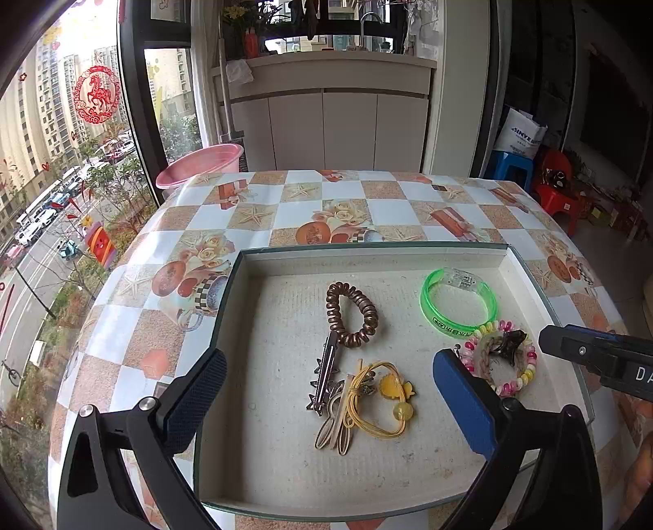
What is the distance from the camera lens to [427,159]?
4.121ft

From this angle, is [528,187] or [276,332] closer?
[276,332]

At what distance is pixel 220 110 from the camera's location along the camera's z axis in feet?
3.50

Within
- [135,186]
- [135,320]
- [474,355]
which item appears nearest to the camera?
[474,355]

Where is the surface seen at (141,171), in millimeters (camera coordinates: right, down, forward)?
(-850, -485, 826)

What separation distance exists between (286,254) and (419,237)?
163mm

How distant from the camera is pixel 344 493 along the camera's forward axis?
116 mm

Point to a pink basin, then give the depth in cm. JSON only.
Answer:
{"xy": [203, 162], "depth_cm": 97.5}

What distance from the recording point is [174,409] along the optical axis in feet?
0.21

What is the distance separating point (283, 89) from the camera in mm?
1018

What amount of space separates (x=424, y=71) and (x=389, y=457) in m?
1.50

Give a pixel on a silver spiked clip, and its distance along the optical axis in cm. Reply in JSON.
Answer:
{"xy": [326, 371], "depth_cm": 17.0}

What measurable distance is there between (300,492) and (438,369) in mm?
117

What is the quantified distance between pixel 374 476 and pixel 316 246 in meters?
0.19

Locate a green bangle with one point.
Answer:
(458, 304)

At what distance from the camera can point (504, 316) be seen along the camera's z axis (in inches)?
7.96

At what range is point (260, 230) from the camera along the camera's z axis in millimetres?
304

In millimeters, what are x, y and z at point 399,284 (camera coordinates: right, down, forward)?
(67, 5, 233)

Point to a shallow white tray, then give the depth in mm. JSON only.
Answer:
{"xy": [367, 253], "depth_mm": 232}

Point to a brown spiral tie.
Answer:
(352, 314)

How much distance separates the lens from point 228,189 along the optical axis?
0.38 m

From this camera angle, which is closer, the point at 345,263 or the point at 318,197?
the point at 345,263
